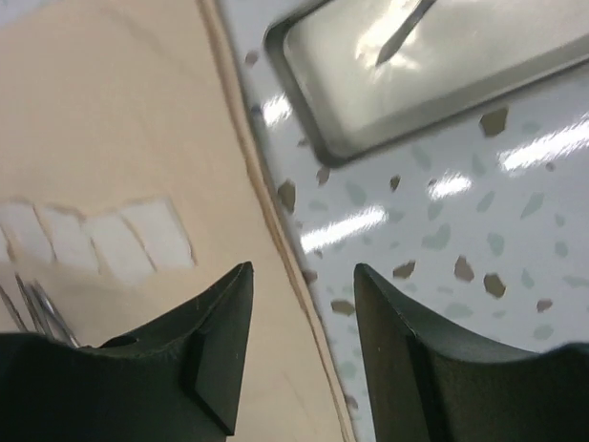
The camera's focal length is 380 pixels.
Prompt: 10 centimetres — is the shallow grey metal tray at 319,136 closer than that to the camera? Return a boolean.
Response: false

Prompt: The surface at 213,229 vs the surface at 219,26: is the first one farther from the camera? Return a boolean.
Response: true

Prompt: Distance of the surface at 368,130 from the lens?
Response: 23.3 centimetres

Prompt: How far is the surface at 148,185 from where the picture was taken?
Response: 30.7 centimetres

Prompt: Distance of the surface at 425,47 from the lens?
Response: 20.3 centimetres

